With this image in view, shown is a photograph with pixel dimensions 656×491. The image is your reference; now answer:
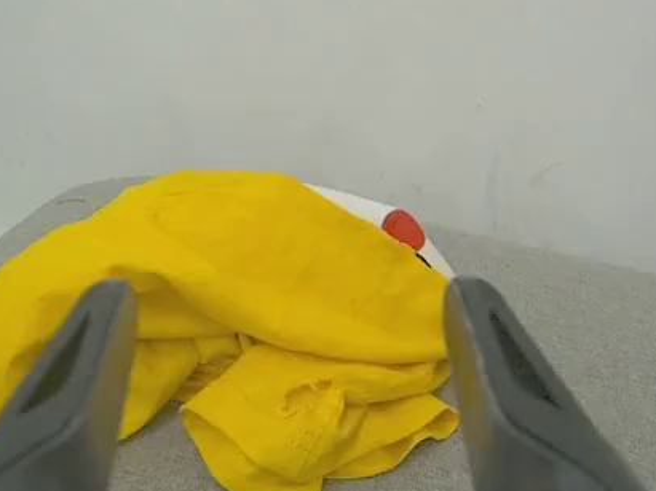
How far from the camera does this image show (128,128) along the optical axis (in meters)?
0.70

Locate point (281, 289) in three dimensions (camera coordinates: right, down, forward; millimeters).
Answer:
(-19, 17, 326)

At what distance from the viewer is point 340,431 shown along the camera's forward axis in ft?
0.95

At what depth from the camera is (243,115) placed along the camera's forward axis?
2.194ft

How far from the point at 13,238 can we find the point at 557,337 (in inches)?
12.41

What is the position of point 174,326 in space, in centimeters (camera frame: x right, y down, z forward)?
(-5.9, 3.1, 30.7)

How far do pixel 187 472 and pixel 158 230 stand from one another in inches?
3.68

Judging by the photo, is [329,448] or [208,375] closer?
[329,448]

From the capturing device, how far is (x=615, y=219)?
2.107 ft

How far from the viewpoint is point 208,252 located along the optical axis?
1.042 ft

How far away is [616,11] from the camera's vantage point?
0.56m

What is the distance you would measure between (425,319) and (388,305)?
17 mm

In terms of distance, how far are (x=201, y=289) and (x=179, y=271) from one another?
11mm

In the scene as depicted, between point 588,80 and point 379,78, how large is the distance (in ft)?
0.52

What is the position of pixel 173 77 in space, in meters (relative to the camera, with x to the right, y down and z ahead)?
(-0.132, -0.144, 0.666)

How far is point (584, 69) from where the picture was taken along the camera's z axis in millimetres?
584

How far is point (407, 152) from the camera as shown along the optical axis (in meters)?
0.65

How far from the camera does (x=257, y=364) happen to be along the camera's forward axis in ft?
1.00

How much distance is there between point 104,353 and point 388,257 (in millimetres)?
252
